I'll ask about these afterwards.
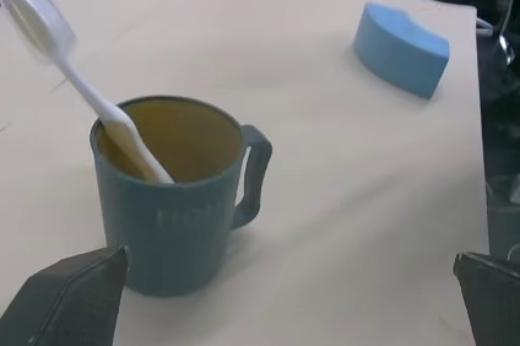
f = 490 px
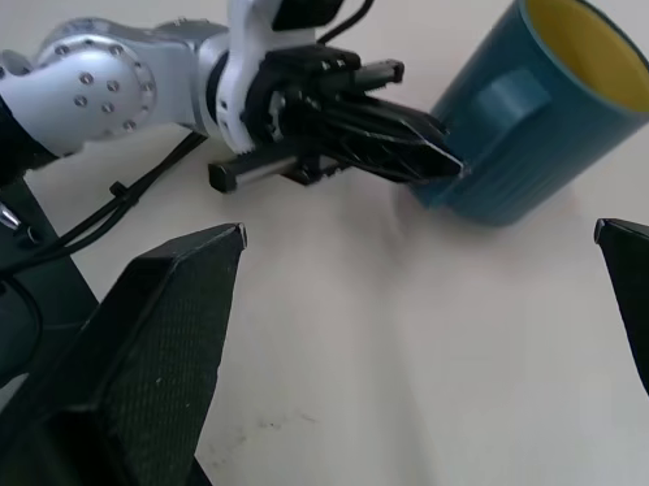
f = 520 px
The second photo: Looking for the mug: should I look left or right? Right.
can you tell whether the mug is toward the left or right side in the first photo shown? Left.
